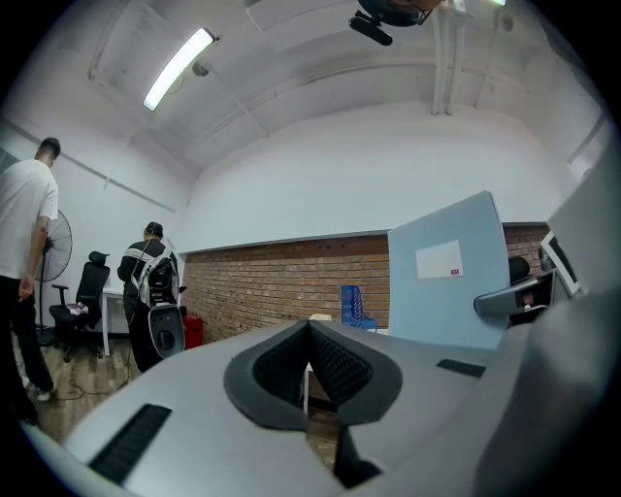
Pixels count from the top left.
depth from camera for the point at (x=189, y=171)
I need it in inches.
Roughly 90 in.
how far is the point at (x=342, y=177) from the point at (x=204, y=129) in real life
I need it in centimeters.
Roughly 232 cm.
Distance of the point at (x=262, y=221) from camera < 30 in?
No.
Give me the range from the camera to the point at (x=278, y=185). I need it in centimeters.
Roughly 141 cm.
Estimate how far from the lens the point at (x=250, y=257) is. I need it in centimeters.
Roughly 149 cm.
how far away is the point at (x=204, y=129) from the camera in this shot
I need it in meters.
Roughly 1.60 m.
